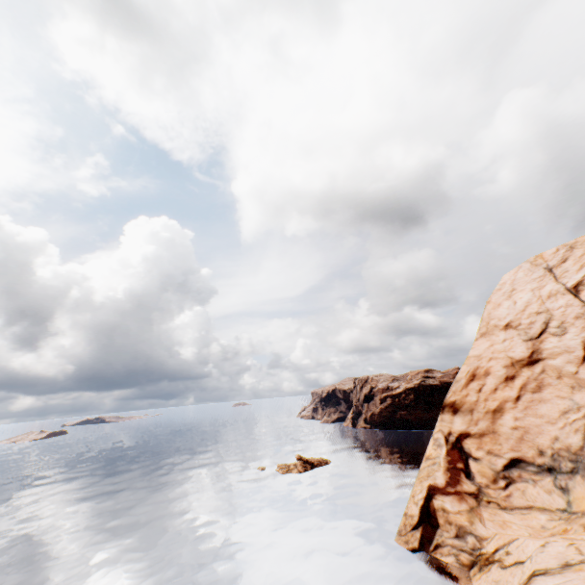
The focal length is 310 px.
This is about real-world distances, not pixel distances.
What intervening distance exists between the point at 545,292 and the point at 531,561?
1050 inches

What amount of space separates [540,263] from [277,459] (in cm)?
5718

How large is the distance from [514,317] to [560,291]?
5247mm

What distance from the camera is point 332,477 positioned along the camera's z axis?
48697 mm

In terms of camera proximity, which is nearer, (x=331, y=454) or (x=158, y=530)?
(x=158, y=530)

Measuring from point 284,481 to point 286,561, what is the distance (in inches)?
916

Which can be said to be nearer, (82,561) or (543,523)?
(543,523)

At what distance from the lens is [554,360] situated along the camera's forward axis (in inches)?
1220

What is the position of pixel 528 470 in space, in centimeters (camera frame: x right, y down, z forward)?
(2191, 1664, 2878)

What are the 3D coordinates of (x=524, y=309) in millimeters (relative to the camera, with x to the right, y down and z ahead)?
(26819, 2014, 35948)

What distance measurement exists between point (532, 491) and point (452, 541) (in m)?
8.96

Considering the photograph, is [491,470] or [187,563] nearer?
[187,563]

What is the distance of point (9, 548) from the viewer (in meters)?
33.3

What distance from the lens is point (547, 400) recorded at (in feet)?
97.4

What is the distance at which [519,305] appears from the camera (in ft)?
121

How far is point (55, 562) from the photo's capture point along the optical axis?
29.6 meters

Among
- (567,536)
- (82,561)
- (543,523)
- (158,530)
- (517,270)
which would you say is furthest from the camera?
(517,270)

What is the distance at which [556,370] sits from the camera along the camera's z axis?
1194 inches

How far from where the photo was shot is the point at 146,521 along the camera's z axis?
124 ft

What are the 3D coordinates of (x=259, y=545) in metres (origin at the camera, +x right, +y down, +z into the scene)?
(-3.26, 24.61, 29.70)

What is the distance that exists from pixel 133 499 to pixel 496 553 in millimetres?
47557

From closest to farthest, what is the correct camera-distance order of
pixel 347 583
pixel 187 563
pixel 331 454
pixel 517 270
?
1. pixel 347 583
2. pixel 187 563
3. pixel 517 270
4. pixel 331 454

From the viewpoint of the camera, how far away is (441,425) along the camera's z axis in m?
36.8
